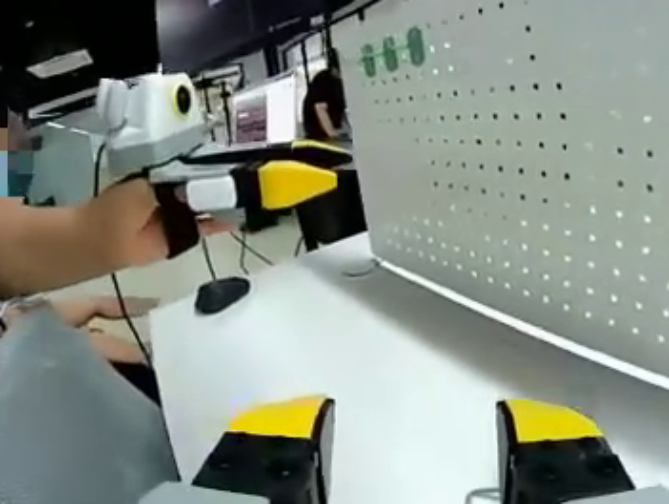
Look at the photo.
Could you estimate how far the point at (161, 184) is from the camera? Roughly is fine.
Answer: 27 cm.
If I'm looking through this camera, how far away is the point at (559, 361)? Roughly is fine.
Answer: 34 cm.
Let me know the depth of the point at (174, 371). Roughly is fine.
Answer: 47 cm.
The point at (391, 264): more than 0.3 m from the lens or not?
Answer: Yep.
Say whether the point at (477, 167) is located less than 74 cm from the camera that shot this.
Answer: Yep.
